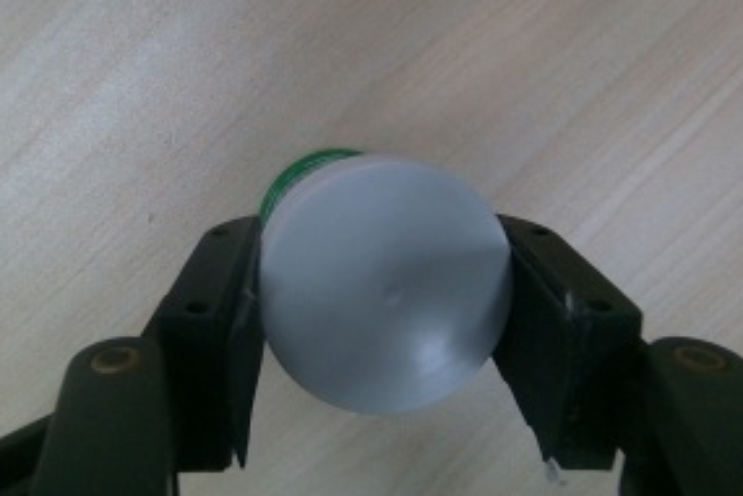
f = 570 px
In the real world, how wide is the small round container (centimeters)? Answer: 3.8cm
